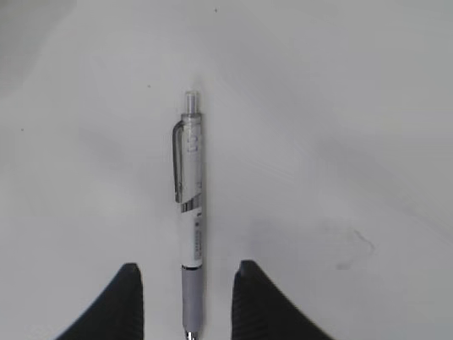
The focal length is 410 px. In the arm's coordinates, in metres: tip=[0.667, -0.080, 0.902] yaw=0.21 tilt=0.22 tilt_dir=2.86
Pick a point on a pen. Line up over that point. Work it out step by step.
Pen: at (188, 130)
Going straight down, the gripper lands at: (219, 171)
Offset right in the image ≈ -0.016 m
Offset up in the image ≈ 0.023 m
Image right, in the arm's axes = (cos(yaw), sin(yaw)) = (cos(0.21), sin(0.21)) = (0.978, 0.208)
Image up, in the arm's axes = (-sin(yaw), cos(yaw)) = (-0.208, 0.978)
Move = offset right × image right + offset up × image up = -0.016 × (0.978, 0.208) + 0.023 × (-0.208, 0.978) = (-0.020, 0.019) m
Goal = tip + move = (0.667, -0.080) + (-0.020, 0.019) = (0.647, -0.061) m
Length of the move = √((-0.020)² + 0.019²) = 0.028 m
Lined up to begin with (within 0.02 m)? 0.028 ≥ 0.02, so no
